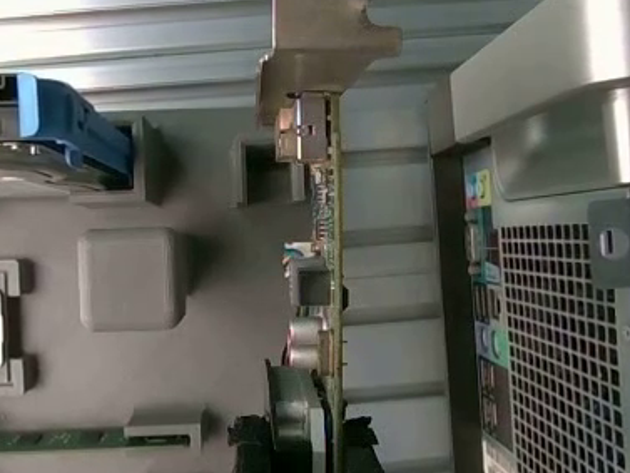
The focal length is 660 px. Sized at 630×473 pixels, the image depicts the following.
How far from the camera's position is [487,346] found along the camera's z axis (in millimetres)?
309

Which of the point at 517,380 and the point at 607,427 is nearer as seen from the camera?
the point at 607,427

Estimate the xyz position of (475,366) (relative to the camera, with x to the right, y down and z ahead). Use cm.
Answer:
(7.7, 6.3, 32.2)

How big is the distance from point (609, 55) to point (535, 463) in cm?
16.4

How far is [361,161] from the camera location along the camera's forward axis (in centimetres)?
33.6

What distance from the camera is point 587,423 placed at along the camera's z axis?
222mm

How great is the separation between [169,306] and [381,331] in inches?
6.78

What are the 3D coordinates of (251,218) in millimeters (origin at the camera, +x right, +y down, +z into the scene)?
(-32, -9, 326)

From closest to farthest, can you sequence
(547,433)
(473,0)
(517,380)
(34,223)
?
(547,433)
(517,380)
(34,223)
(473,0)

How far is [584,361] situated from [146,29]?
250 millimetres

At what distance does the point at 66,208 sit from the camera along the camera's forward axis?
317 mm

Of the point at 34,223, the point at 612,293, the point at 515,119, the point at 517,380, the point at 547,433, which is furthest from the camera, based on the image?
the point at 34,223

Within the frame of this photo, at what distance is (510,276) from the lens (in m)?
0.277

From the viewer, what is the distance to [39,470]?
316 mm

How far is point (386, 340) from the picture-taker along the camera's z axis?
1.104 feet

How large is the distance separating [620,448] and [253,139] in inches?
7.20

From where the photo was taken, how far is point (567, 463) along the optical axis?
0.788 ft

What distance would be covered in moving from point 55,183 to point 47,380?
0.125 meters

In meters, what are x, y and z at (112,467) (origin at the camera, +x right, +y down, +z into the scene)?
(-0.101, 0.115, 0.319)

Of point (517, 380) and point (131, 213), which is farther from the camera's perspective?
point (131, 213)

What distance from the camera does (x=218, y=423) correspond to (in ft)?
1.063

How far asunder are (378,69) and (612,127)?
0.171m

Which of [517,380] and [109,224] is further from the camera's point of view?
[109,224]
